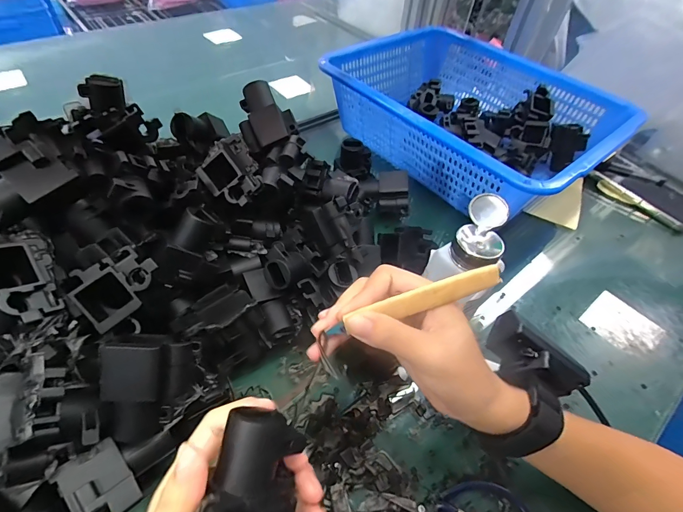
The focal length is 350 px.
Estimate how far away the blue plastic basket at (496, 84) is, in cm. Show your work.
Endpoints: (319, 61), (593, 169)
Real size: about 46.1 cm
Size in the image = sqrt((593 - 319)^2 + (169 - 61)^2) = 295 px
Depth = focal length * real size / size in the image = 350 * 46.1 / 295 = 54.7 cm
